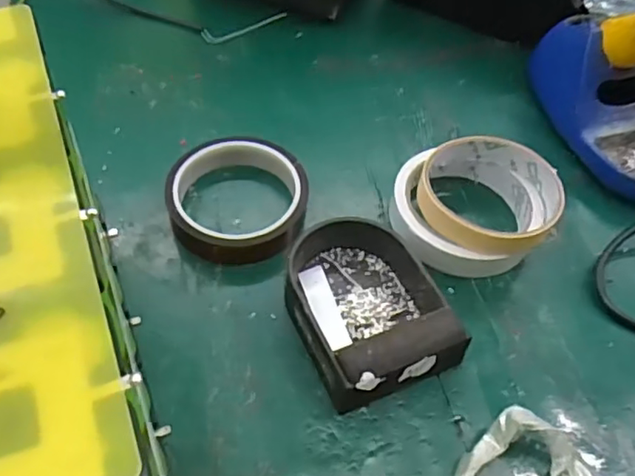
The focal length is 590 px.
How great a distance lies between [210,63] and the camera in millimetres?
487

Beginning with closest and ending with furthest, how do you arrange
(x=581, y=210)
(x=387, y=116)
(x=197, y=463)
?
(x=197, y=463)
(x=581, y=210)
(x=387, y=116)

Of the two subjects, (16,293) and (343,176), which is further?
(343,176)

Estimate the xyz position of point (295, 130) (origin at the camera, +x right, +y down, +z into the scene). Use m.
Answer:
(-0.017, -0.081, 0.444)

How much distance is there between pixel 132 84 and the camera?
1.507ft

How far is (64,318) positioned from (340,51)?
37.3 cm

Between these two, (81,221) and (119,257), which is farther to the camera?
(119,257)

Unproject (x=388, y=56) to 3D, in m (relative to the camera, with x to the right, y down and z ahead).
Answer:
(0.058, -0.149, 0.493)

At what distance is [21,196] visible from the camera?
0.211 m

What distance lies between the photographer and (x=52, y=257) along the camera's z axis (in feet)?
0.643

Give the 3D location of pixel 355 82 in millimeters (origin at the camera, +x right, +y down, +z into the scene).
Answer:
(30, -124, 477)

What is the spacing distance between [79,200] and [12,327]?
54mm

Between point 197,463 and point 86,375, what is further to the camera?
point 197,463

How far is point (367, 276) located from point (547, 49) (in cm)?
23.6

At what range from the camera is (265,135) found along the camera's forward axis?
440mm

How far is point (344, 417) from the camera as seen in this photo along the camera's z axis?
0.317 metres

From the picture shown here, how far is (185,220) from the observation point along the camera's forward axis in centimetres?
35.9

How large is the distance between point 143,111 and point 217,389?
0.758 ft

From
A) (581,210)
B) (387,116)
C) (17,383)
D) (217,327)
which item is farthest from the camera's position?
(387,116)

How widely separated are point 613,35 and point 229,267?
294 mm

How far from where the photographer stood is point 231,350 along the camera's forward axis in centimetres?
33.3

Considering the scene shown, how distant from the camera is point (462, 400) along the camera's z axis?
0.328 metres

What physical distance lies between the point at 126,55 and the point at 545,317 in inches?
14.67
